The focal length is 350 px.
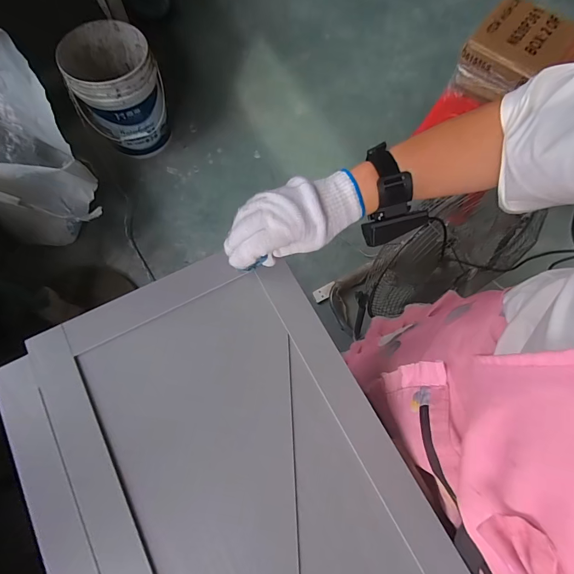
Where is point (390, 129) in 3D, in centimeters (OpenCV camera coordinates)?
(52.8, -80.0, 176.5)

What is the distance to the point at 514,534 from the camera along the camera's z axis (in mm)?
210

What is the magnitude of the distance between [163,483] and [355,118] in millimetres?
1814

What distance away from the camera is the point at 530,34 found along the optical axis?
981mm

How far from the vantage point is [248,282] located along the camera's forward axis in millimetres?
423

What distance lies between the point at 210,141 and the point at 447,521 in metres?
1.631

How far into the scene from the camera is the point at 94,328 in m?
0.387

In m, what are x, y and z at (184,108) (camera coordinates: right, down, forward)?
(-0.460, -0.805, 1.563)

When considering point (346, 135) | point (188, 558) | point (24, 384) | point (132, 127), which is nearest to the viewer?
point (188, 558)

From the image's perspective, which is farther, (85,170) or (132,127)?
(132,127)

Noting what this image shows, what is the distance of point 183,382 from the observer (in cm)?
40.0

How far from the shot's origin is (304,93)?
1694 millimetres

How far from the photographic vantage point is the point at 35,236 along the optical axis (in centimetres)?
127.2

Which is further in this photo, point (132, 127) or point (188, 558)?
point (132, 127)

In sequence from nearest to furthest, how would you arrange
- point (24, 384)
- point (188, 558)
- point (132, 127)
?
point (188, 558) < point (24, 384) < point (132, 127)

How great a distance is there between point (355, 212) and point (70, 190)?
1.082 m

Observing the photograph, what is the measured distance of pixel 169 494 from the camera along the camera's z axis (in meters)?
0.351

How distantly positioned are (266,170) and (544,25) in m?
1.055

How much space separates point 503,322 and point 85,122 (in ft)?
5.217

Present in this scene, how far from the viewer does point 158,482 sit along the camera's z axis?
0.352 m

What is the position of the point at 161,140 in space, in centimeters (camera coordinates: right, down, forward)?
(-53.9, -63.1, 149.6)

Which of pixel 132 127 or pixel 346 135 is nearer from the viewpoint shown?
pixel 132 127

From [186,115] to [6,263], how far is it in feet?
3.085
